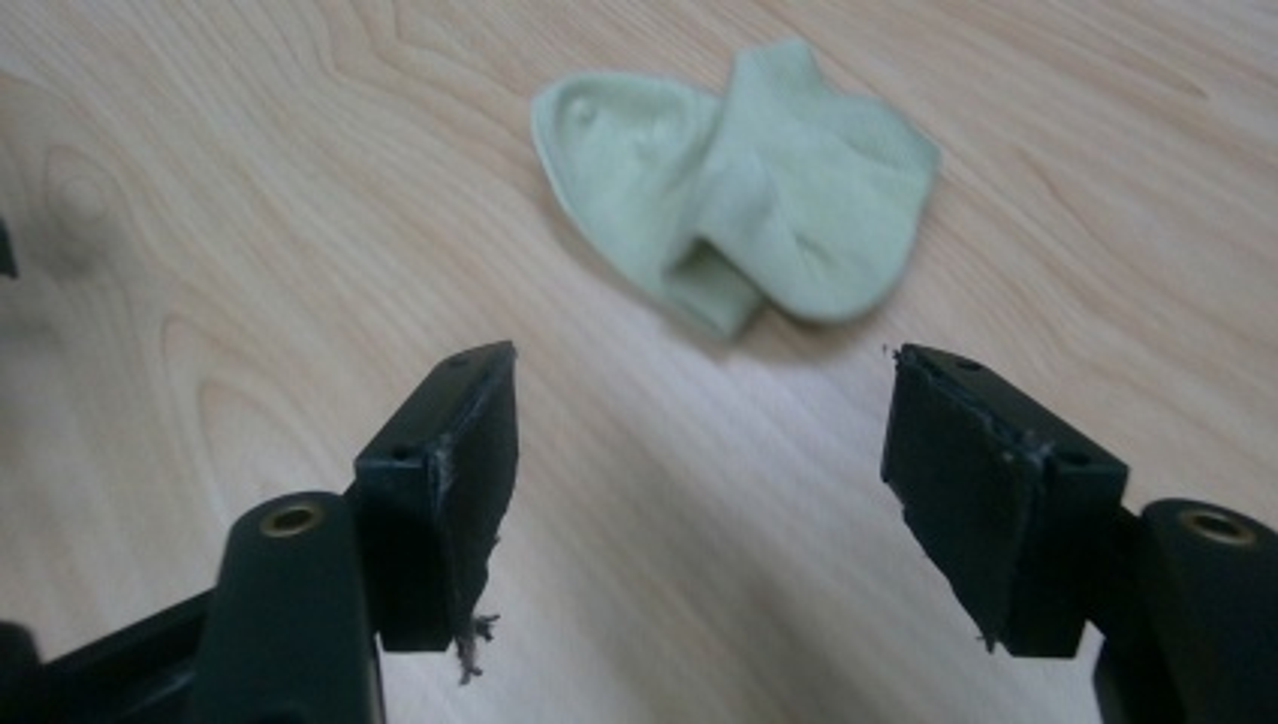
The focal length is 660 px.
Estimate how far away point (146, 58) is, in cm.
24.4
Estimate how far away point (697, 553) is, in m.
0.15
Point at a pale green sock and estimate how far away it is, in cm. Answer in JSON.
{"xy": [742, 200], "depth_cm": 17.2}
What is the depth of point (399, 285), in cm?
19.4
